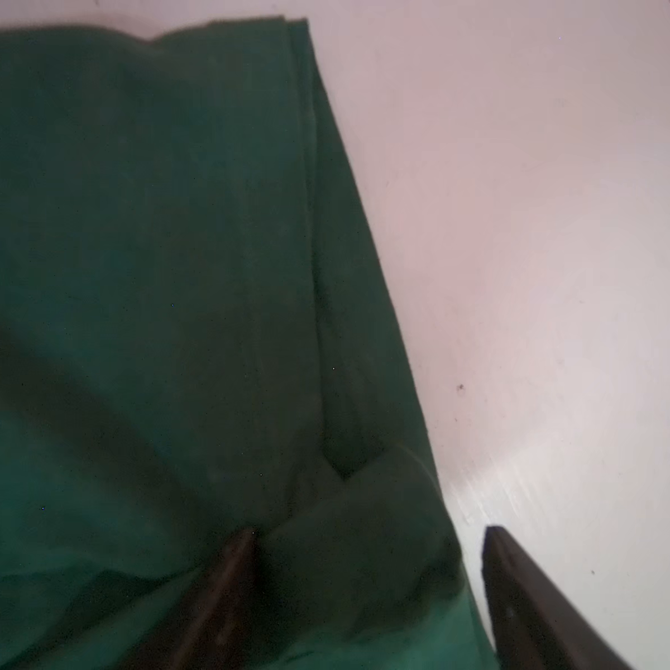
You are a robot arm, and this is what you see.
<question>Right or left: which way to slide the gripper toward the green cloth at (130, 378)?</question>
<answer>left</answer>
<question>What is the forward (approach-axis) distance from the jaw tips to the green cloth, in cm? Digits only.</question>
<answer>2.2</answer>
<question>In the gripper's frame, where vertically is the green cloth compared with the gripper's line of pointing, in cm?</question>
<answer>3.3 up</answer>
